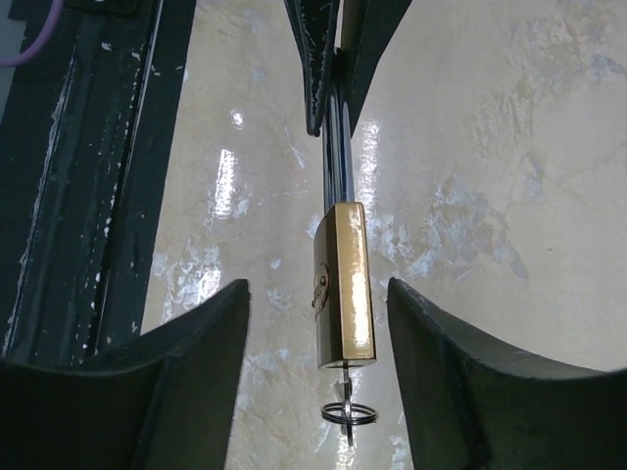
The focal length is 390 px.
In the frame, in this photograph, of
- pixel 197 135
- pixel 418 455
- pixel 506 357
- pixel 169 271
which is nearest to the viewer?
pixel 506 357

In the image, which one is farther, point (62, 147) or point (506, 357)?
point (62, 147)

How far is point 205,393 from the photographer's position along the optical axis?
0.091 m

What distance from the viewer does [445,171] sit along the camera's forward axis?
364 millimetres

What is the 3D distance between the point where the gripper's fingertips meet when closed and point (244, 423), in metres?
0.221

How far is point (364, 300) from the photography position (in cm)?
10.4

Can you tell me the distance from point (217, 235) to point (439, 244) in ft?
0.657

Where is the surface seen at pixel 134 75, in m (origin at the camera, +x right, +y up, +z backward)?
(-0.177, 0.157, -0.362)

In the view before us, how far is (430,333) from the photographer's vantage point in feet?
0.298

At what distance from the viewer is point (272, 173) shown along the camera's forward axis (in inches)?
13.95

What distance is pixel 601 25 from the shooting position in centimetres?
40.2

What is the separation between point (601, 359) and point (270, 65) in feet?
1.342

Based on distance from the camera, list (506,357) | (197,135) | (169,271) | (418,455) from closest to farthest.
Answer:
(506,357) < (418,455) < (169,271) < (197,135)

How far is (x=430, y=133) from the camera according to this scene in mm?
370

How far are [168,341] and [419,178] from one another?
0.314 metres

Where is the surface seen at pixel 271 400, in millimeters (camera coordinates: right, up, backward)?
(-41, -133, -319)

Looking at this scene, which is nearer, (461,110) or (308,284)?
(308,284)

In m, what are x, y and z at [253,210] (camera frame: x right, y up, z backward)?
(-0.061, 0.028, -0.348)

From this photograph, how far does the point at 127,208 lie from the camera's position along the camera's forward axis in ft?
1.130

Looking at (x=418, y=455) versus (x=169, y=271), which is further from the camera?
(x=169, y=271)

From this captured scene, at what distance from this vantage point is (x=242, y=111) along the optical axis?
1.194 feet

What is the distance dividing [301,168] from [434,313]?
271mm

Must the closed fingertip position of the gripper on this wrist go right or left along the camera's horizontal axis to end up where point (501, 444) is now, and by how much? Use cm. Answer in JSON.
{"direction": "right", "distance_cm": 3.0}

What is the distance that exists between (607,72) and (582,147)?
0.298ft

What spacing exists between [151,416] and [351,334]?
5.1cm

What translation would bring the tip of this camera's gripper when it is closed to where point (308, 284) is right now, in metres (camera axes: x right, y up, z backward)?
(-0.010, -0.020, -0.189)

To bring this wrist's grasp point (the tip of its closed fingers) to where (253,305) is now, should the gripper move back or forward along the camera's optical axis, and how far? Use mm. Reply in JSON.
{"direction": "forward", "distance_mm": 183}
